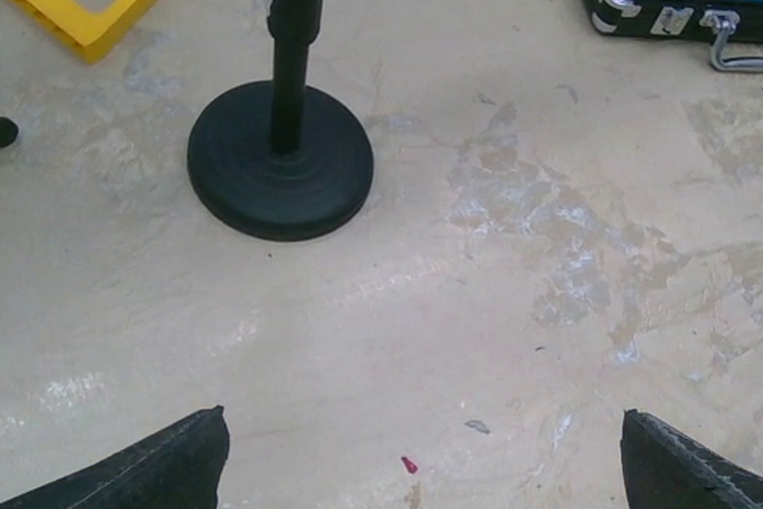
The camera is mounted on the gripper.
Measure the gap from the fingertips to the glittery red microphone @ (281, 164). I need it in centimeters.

28.3 centimetres

